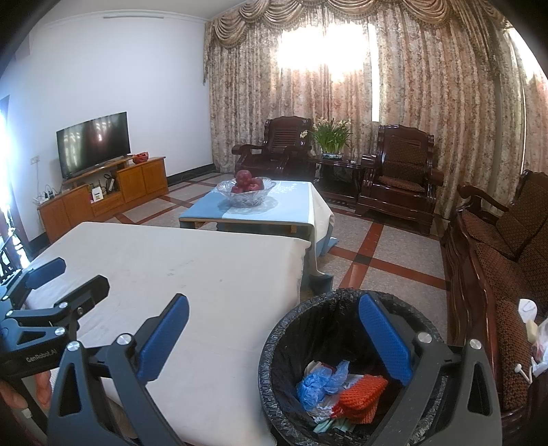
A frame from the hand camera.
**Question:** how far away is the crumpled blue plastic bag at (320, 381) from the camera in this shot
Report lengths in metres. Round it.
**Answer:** 0.4 m

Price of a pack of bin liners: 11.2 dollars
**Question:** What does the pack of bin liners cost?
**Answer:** The pack of bin liners costs 11.2 dollars.

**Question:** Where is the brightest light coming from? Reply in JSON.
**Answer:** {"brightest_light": "windows behind the curtains"}

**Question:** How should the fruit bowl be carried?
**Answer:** Level, with support from below

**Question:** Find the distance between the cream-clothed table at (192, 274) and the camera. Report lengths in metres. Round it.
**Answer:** 0.5 m

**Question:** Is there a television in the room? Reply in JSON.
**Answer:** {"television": "yes"}

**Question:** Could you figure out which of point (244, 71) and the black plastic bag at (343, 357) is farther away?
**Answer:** Point (244, 71)

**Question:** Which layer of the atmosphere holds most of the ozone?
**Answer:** The stratosphere

